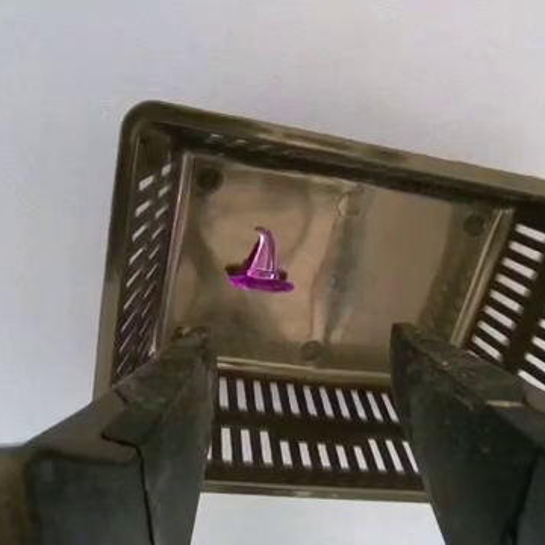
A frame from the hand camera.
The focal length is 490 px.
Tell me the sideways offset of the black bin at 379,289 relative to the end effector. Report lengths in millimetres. Right: 37 millimetres.
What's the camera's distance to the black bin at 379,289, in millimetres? 189 millimetres.
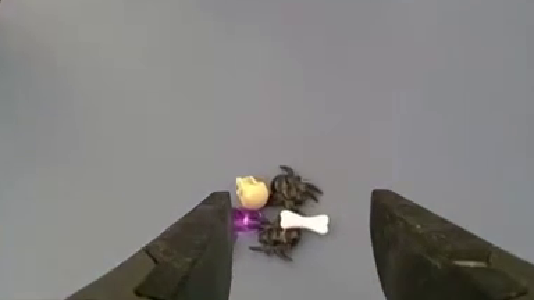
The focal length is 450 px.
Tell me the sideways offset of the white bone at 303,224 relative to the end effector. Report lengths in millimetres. Right: 13 millimetres.
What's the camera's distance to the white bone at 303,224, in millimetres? 233 millimetres.
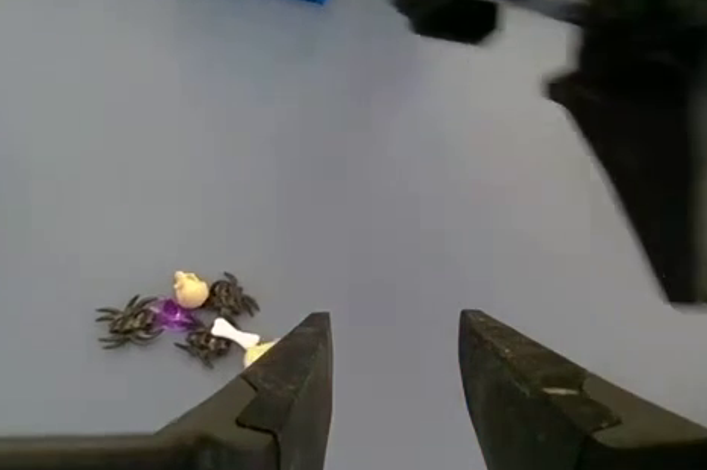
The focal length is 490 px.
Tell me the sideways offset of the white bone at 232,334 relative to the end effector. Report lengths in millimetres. Left: 70 millimetres.
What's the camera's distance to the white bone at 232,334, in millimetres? 256 millimetres.
